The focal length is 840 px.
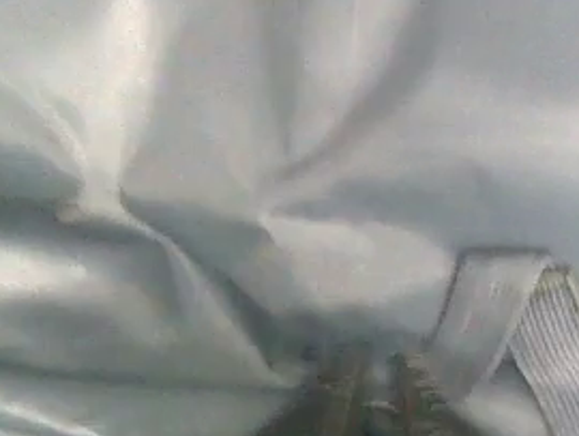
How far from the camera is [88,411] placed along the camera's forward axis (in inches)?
9.87

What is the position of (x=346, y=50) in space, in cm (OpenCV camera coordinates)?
(1.7, -4.8, 24.4)

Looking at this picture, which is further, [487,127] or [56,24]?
[56,24]

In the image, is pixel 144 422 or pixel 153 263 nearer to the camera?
pixel 144 422

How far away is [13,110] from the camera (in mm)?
301

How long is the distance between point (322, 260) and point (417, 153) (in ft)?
0.153

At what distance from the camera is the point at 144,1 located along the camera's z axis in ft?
0.913

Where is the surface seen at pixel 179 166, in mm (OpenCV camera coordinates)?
(-36, -17, 282)

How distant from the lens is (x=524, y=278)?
0.230 m

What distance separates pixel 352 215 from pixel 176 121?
0.226 feet

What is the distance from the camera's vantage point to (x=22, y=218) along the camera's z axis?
30.4 centimetres

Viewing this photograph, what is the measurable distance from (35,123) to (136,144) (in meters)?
0.038

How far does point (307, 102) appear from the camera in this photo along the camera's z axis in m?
0.252

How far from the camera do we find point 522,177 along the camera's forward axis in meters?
0.228

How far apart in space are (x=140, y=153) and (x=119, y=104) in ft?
0.058

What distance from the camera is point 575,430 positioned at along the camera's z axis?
23.5 centimetres

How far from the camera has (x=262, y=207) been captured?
267 mm

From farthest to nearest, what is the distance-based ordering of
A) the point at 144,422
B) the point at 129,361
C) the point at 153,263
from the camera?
the point at 153,263 > the point at 129,361 > the point at 144,422

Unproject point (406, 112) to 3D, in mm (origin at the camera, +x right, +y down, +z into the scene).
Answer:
(34, -30, 238)

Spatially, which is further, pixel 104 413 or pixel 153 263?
pixel 153 263

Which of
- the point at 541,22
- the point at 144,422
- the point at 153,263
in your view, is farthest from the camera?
the point at 153,263

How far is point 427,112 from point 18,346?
14.7cm

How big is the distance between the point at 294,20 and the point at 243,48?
20 millimetres
